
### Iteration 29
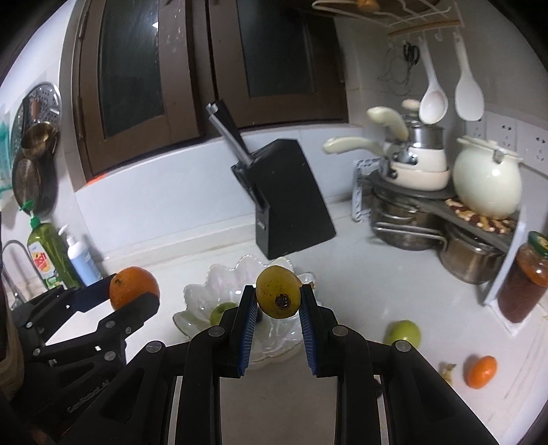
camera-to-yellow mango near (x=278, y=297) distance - 106mm
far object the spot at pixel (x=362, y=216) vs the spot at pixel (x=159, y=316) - The spot at pixel (x=362, y=216)

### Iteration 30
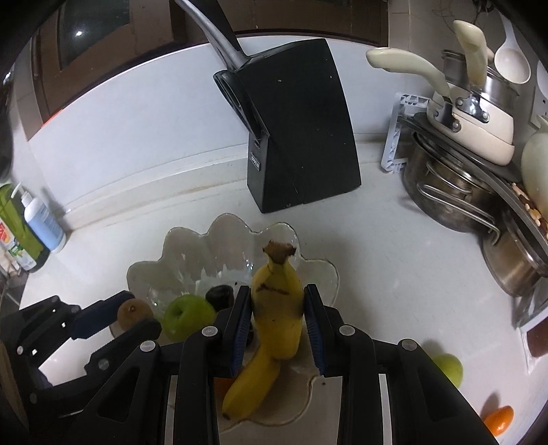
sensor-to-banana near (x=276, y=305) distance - 100mm
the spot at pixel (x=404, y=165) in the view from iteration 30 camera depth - 350mm
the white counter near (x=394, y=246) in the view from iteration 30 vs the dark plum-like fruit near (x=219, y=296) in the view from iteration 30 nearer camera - The dark plum-like fruit
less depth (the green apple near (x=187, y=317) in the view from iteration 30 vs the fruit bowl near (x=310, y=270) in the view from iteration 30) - The green apple
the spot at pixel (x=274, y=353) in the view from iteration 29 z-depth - 199mm
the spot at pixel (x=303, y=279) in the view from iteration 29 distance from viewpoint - 292mm
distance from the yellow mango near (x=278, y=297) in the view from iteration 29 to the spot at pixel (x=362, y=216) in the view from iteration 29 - 482mm
